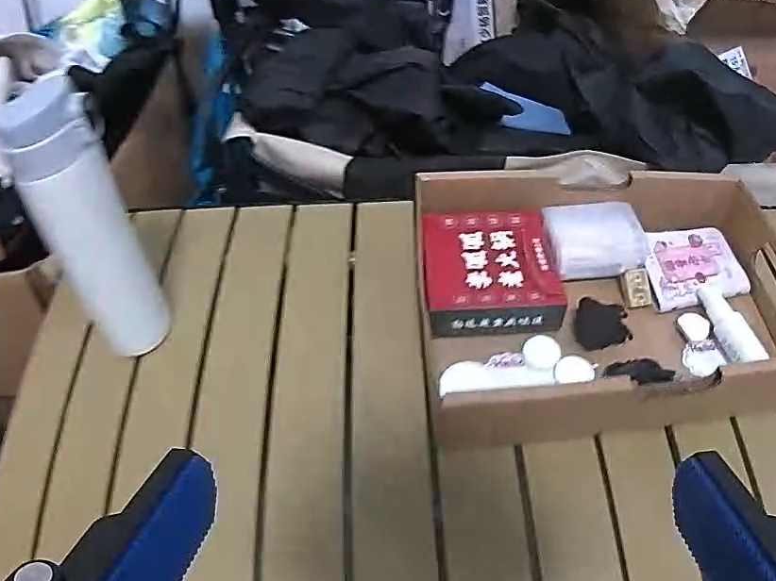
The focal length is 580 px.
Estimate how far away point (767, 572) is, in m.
0.069
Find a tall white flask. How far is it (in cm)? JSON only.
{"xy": [92, 221], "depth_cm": 32.5}
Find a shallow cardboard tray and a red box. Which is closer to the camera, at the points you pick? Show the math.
Shallow cardboard tray: at (640, 416), depth: about 37.3 cm
Red box: at (489, 265), depth: about 44.8 cm
Comparison: 37.3 < 44.8
Answer: shallow cardboard tray
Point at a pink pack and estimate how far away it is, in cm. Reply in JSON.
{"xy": [694, 268], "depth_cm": 47.6}
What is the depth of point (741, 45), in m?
0.619
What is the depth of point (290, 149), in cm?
58.8
